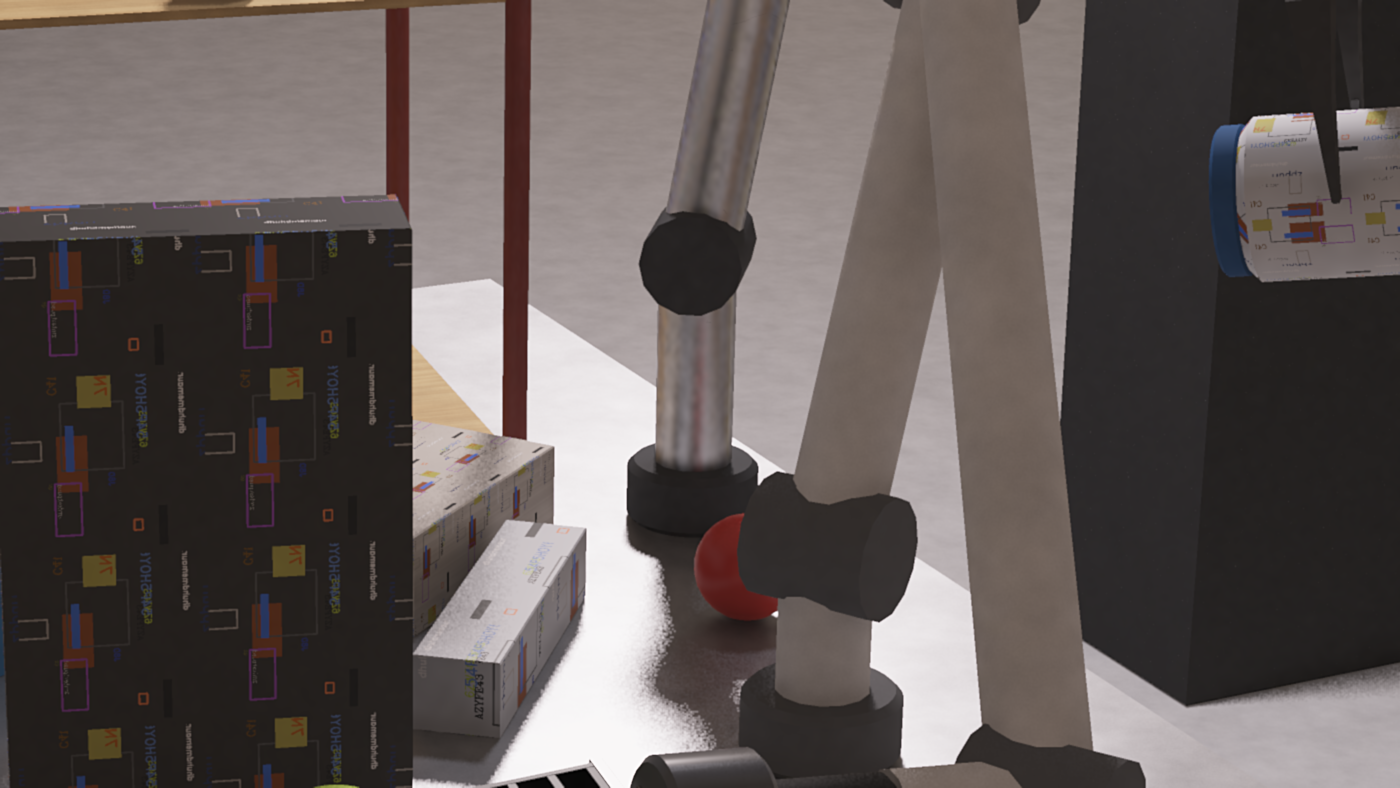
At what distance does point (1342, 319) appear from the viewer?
146.84 inches

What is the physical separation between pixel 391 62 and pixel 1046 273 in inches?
120.78

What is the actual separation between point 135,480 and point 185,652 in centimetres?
8.6

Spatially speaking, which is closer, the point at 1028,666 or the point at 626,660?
the point at 1028,666

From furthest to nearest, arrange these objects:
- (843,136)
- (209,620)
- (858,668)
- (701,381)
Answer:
(843,136) → (701,381) → (858,668) → (209,620)

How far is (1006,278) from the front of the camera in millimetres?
1604

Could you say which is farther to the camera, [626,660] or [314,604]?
[626,660]

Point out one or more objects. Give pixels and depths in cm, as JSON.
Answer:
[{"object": "box", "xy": [499, 629], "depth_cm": 178.6}]

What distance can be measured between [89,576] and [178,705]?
0.075 metres

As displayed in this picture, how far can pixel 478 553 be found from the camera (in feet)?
6.330

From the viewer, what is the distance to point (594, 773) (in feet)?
4.848

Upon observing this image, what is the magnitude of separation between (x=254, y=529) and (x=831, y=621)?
0.284m

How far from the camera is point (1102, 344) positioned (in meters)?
3.840

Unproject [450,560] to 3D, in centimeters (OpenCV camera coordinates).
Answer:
(-13.2, 8.8, 190.0)

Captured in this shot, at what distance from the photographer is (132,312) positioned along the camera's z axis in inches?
61.52

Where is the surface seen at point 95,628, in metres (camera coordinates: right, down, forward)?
(-0.270, 0.105, 1.606)

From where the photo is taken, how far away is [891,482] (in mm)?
1715

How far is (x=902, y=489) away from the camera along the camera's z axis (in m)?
4.395
